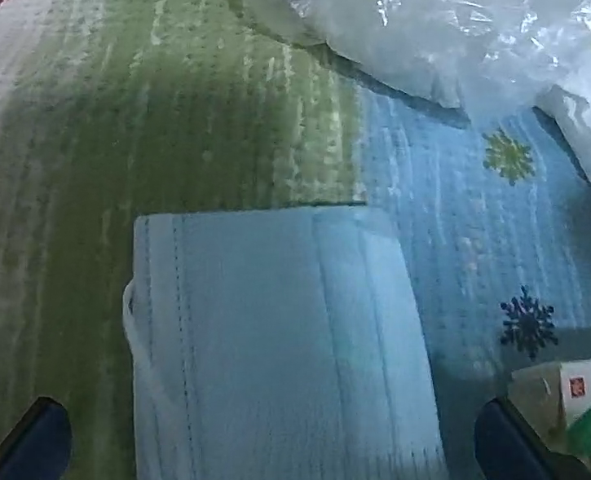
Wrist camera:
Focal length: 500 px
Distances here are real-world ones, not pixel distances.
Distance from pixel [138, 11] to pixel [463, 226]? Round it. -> Looks like 0.13 meters.
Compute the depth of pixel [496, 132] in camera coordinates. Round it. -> 0.17 meters from the camera.
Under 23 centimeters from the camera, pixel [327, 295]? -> Yes
